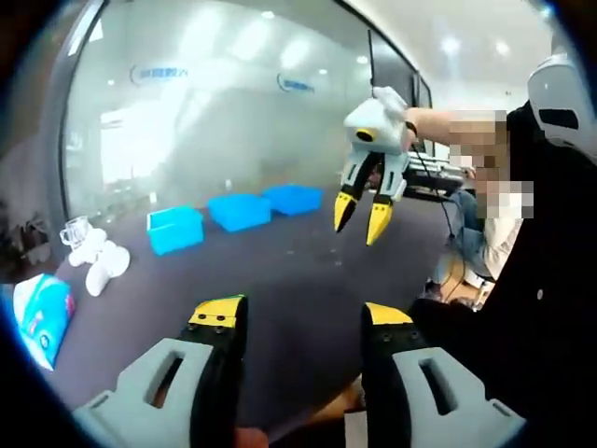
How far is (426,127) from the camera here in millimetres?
252

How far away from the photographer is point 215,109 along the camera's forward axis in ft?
2.002

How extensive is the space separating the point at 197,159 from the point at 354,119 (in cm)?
61.1

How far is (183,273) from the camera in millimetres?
248

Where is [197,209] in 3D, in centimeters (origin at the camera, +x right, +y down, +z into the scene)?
(-37.7, -2.1, 62.3)

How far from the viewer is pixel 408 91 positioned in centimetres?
89.1

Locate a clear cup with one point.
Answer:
[76, 229]

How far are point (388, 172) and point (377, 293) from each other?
0.506 feet

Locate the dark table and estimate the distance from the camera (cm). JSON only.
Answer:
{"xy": [279, 271], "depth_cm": 26.7}

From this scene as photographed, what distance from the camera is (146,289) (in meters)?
0.197

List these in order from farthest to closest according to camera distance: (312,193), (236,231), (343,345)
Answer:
(312,193) → (236,231) → (343,345)

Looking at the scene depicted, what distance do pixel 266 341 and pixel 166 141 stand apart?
0.681 metres

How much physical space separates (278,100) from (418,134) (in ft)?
2.352

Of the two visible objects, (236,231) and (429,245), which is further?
(236,231)

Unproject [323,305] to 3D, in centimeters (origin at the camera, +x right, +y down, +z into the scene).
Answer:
(2.0, 9.7, 19.8)

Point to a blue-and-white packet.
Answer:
(42, 317)

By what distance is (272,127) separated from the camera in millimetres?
805

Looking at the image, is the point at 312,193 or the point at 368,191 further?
the point at 368,191

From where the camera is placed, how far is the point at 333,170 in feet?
3.759

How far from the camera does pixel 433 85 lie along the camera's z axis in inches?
92.96
